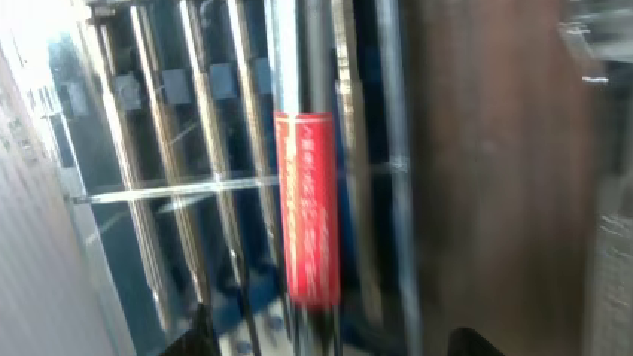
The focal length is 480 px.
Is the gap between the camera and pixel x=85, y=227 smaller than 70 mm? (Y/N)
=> N.
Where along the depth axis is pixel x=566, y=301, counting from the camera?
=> 120 mm.
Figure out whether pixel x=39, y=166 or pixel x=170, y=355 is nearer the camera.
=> Pixel x=170, y=355.
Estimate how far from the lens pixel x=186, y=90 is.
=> 110 mm.
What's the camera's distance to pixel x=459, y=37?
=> 102 mm.
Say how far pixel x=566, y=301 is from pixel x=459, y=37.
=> 72 mm.
